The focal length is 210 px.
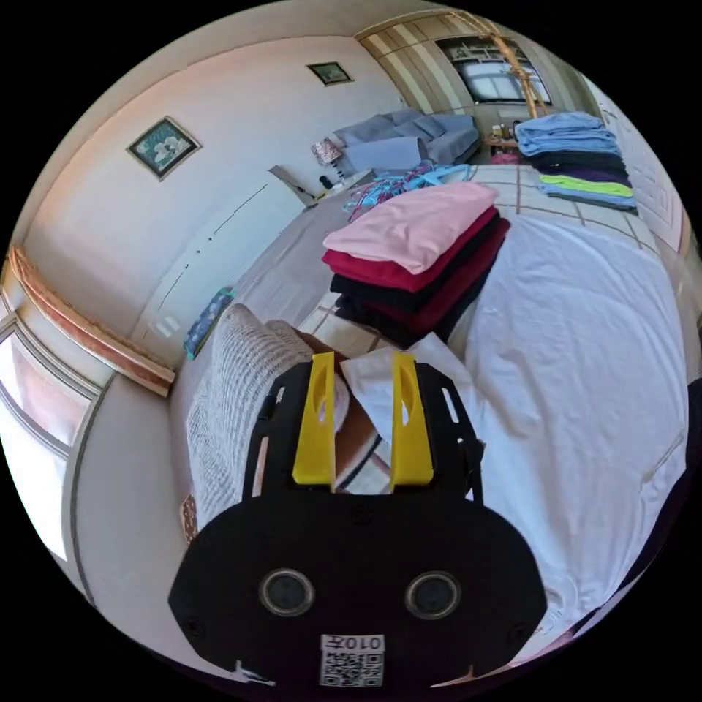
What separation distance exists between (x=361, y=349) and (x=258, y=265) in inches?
49.39

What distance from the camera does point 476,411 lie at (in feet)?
0.81

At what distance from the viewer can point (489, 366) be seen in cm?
26.9

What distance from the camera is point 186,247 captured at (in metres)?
1.16

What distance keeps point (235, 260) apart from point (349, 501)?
1.83 meters

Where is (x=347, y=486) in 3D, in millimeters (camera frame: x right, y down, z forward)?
(-9, 207, 295)

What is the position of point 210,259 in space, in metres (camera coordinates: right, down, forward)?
(-1.138, -0.788, 1.295)

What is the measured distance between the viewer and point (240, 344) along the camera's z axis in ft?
0.66

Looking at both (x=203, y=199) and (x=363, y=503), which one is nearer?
(x=363, y=503)

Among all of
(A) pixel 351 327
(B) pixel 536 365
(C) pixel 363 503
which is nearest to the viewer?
(C) pixel 363 503

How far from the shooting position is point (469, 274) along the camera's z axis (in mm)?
282

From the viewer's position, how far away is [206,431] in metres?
0.26

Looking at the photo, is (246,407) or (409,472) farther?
(246,407)

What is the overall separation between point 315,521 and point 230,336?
0.759 ft

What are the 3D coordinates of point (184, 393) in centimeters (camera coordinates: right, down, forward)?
(-106.3, 22.4, 103.0)

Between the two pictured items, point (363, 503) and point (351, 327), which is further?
point (351, 327)

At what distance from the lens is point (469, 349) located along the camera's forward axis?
29.9 cm

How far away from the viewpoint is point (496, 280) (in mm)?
306

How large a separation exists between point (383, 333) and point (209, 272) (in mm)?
1659

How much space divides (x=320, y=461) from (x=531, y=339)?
0.34 metres

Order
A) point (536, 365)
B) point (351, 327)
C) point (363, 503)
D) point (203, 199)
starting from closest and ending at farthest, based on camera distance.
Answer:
point (363, 503) → point (536, 365) → point (351, 327) → point (203, 199)

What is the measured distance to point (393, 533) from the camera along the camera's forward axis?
0.04 metres

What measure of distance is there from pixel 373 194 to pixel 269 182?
4.276ft
